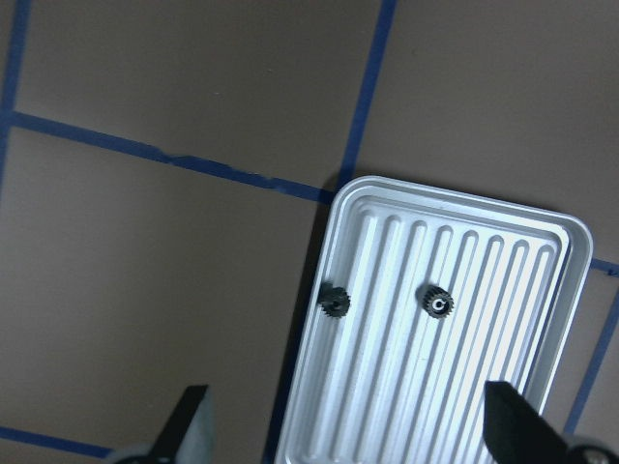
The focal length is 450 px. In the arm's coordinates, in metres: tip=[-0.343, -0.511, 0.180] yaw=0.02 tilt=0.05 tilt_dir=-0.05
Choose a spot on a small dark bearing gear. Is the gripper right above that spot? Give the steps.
Small dark bearing gear: at (334, 299)
Going straight down, the gripper lands at: (315, 283)
Offset right in the picture ≈ 0.014 m
Offset up in the picture ≈ -0.011 m
Picture right, in the arm's axes = (cos(yaw), sin(yaw)) = (cos(0.02), sin(0.02)) = (1.000, 0.020)
Picture up, in the arm's axes = (-sin(yaw), cos(yaw)) = (-0.020, 1.000)
Move = offset right × picture right + offset up × picture up = 0.014 × (1.000, 0.020) + (-0.011) × (-0.020, 1.000) = (0.014, -0.011) m
Goal = tip + move = (-0.343, -0.511) + (0.014, -0.011) = (-0.329, -0.522) m
Distance to move = √(0.014² + (-0.011)²) = 0.018 m
Lined up (within 0.02 m)? 0.018 < 0.02, so yes
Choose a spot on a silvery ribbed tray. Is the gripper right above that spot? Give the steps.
Silvery ribbed tray: at (388, 389)
Going straight down, the gripper lands at: (315, 283)
Offset right in the picture ≈ 0.057 m
Offset up in the picture ≈ -0.091 m
Picture right, in the arm's axes = (cos(yaw), sin(yaw)) = (cos(0.02), sin(0.02)) = (1.000, 0.020)
Picture up, in the arm's axes = (-sin(yaw), cos(yaw)) = (-0.020, 1.000)
Move = offset right × picture right + offset up × picture up = 0.057 × (1.000, 0.020) + (-0.091) × (-0.020, 1.000) = (0.059, -0.090) m
Goal = tip + move = (-0.343, -0.511) + (0.059, -0.090) = (-0.284, -0.601) m
Distance to move = √(0.059² + (-0.090)²) = 0.108 m
Lined up (within 0.02 m)? 0.108 ≥ 0.02, so no
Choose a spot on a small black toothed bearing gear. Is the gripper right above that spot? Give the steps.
Small black toothed bearing gear: at (437, 300)
Going straight down, the gripper lands at: (315, 283)
Offset right in the picture ≈ 0.092 m
Offset up in the picture ≈ -0.017 m
Picture right, in the arm's axes = (cos(yaw), sin(yaw)) = (cos(0.02), sin(0.02)) = (1.000, 0.020)
Picture up, in the arm's axes = (-sin(yaw), cos(yaw)) = (-0.020, 1.000)
Move = offset right × picture right + offset up × picture up = 0.092 × (1.000, 0.020) + (-0.017) × (-0.020, 1.000) = (0.092, -0.015) m
Goal = tip + move = (-0.343, -0.511) + (0.092, -0.015) = (-0.251, -0.526) m
Distance to move = √(0.092² + (-0.015)²) = 0.093 m
Lined up (within 0.02 m)? 0.093 ≥ 0.02, so no
